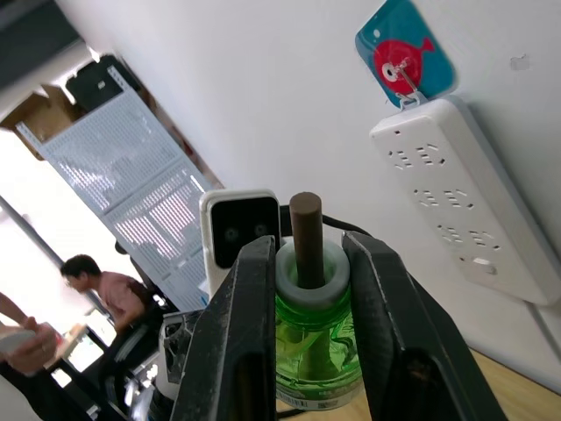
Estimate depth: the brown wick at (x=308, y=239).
Around 8.2 centimeters

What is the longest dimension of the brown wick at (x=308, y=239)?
Around 2.5 centimeters

